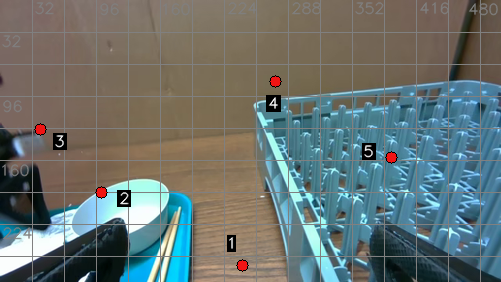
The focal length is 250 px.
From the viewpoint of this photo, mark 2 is 36 centimeters away.
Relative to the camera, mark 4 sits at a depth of 58 centimeters.
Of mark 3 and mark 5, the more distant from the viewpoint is mark 3.
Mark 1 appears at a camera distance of 29 centimeters.
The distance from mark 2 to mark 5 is 41 centimeters.
